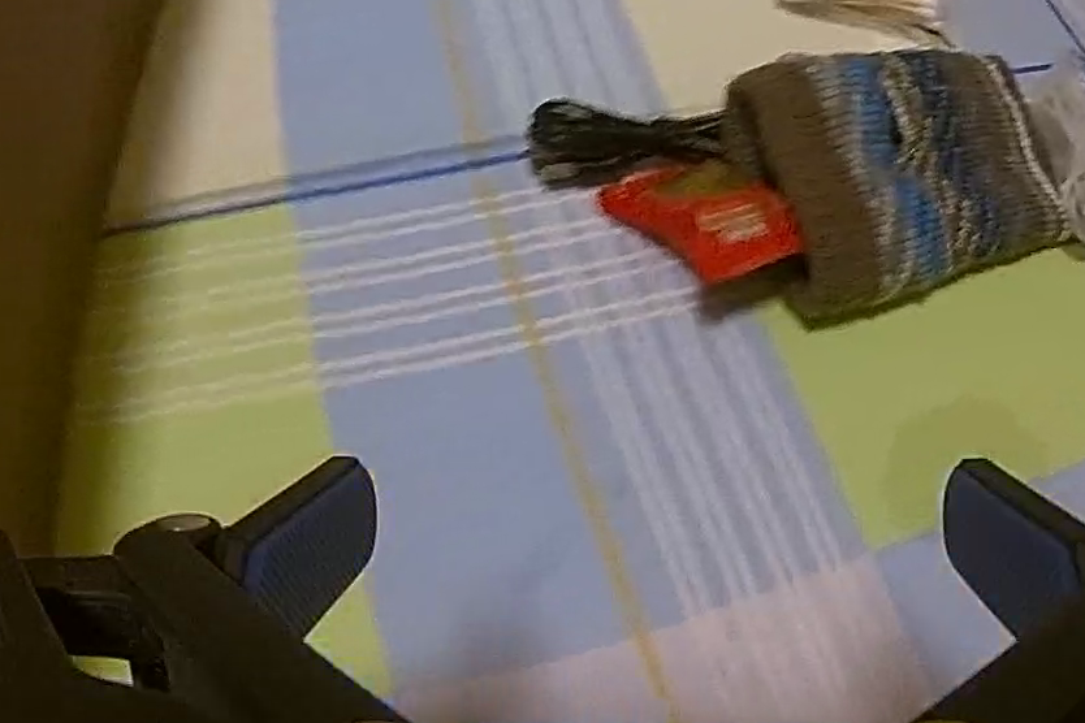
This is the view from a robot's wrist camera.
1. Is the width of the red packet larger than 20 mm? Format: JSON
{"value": true}
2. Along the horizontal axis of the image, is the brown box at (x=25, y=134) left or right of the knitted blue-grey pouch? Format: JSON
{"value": "left"}
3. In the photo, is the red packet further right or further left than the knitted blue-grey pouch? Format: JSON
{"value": "left"}
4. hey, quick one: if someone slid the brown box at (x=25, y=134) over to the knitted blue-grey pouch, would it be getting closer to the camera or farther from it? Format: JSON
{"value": "farther"}
